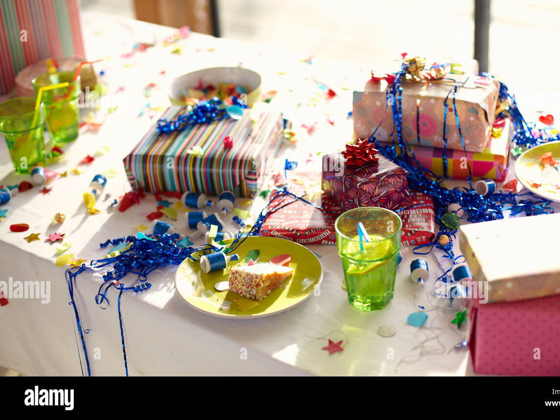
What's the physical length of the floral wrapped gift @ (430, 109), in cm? ~20.9 cm.
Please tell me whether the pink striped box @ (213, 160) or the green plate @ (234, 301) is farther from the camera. The pink striped box.
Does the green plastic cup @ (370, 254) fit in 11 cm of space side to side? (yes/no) Yes.
